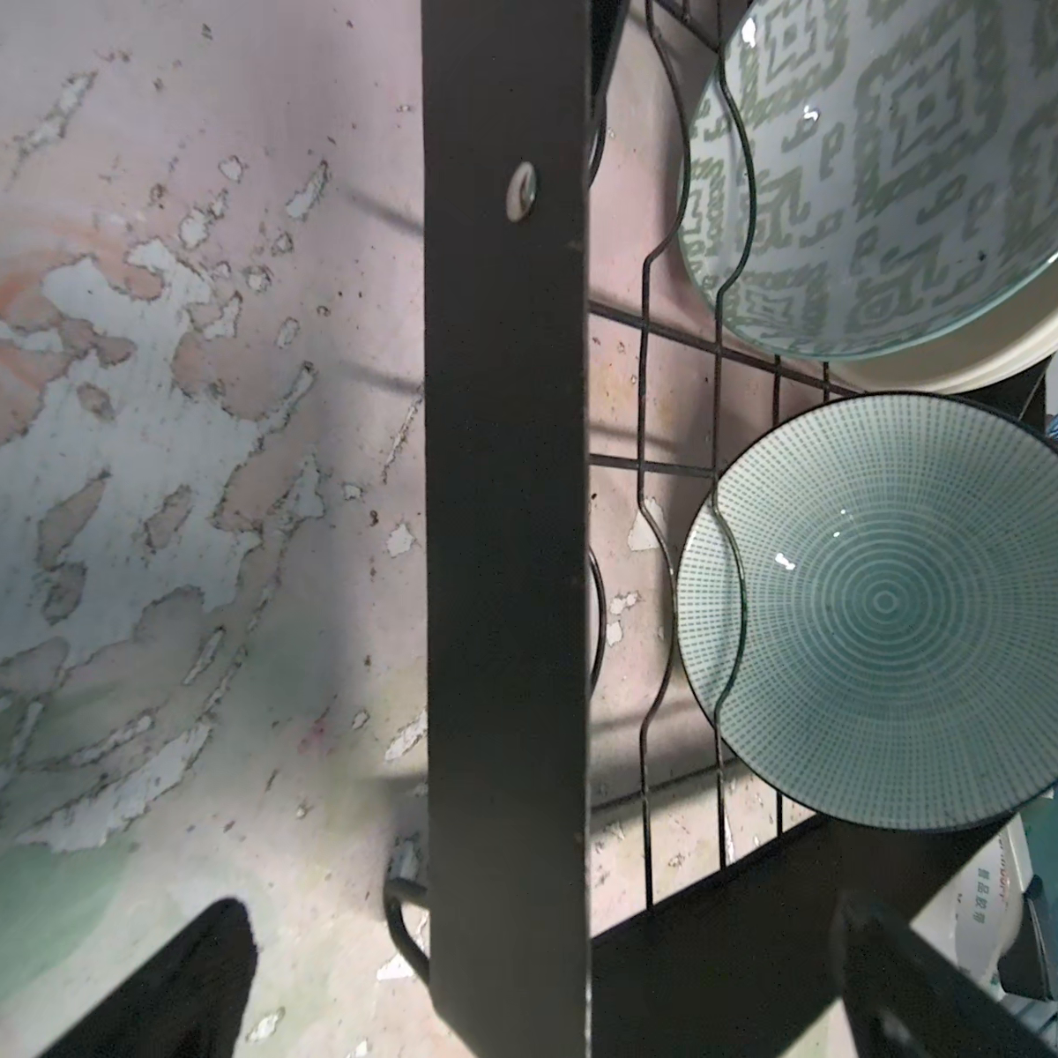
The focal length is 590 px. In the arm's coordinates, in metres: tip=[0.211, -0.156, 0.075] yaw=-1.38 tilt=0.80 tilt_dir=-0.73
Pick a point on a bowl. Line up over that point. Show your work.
Bowl: at (926, 575)
Where the gripper would land: (531, 922)
Gap right in the picture ≈ 0.151 m
Gap up in the picture ≈ 0.049 m
Picture right, in the arm's axes = (cos(yaw), sin(yaw)) = (cos(-1.38), sin(-1.38)) = (0.190, -0.982)
Picture up, in the arm's axes = (-sin(yaw), cos(yaw)) = (0.982, 0.190)
Move = gap right * picture right + gap up * picture up = 0.151 * (0.190, -0.982) + 0.049 * (0.982, 0.190) = (0.077, -0.139) m
Target = tip + move = (0.211, -0.156) + (0.077, -0.139) = (0.288, -0.295) m
Distance to move = sqrt(0.077^2 + (-0.139)^2) = 0.159 m
Lined up to begin with (within 0.02 m)? 0.159 >= 0.02, so no
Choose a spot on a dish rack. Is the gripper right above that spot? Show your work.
Dish rack: at (744, 967)
Where the gripper would land: (531, 922)
Gap right in the picture ≈ 0.082 m
Gap up in the picture ≈ -0.046 m
Picture right, in the arm's axes = (cos(yaw), sin(yaw)) = (cos(-1.38), sin(-1.38)) = (0.190, -0.982)
Picture up, in the arm's axes = (-sin(yaw), cos(yaw)) = (0.982, 0.190)
Move = gap right * picture right + gap up * picture up = 0.082 * (0.190, -0.982) + (-0.046) * (0.982, 0.190) = (-0.030, -0.089) m
Target = tip + move = (0.211, -0.156) + (-0.030, -0.089) = (0.181, -0.245) m
Distance to move = sqrt((-0.030)^2 + (-0.089)^2) = 0.094 m
Lined up (within 0.02 m)? 0.094 >= 0.02, so no
